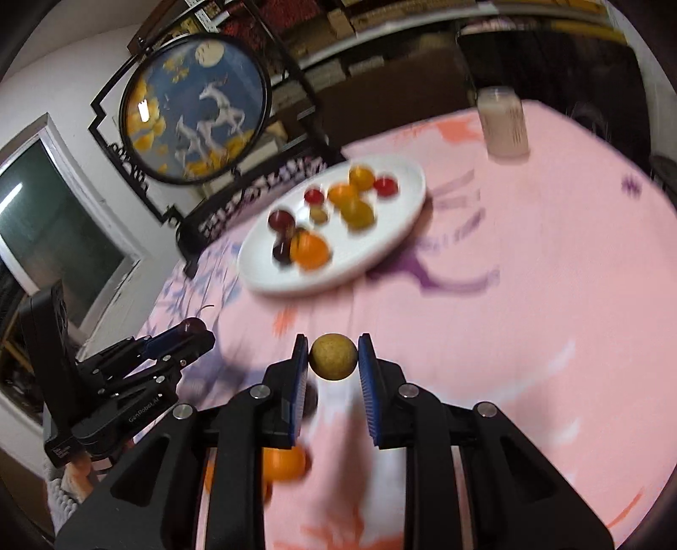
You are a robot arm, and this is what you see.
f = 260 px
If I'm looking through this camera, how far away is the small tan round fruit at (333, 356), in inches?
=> It's 4.6 in away.
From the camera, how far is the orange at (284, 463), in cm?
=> Looks like 13.0 cm.
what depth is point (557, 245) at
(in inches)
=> Roughly 6.3 in from the viewpoint.
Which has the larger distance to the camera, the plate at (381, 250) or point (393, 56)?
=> That would be point (393, 56).
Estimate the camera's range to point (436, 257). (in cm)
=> Somewhere near 22.3 cm.
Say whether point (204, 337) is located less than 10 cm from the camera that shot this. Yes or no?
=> No
